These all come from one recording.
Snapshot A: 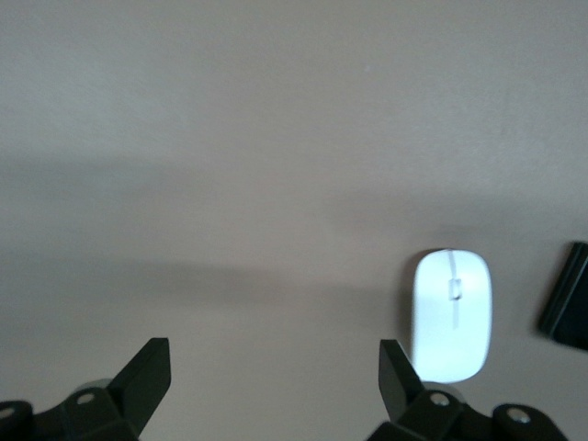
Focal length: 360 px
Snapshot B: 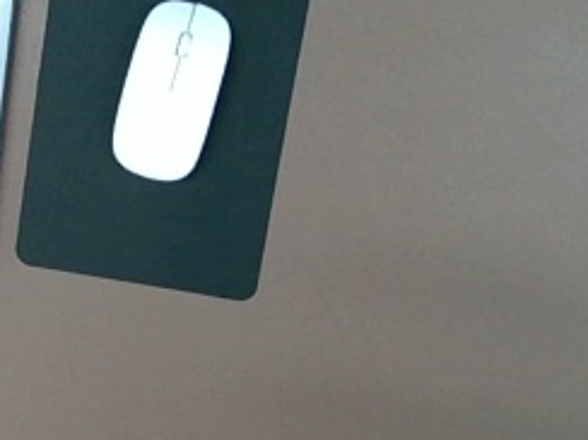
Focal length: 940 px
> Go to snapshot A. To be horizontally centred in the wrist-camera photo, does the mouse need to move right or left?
left
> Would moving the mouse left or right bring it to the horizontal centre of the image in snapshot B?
right
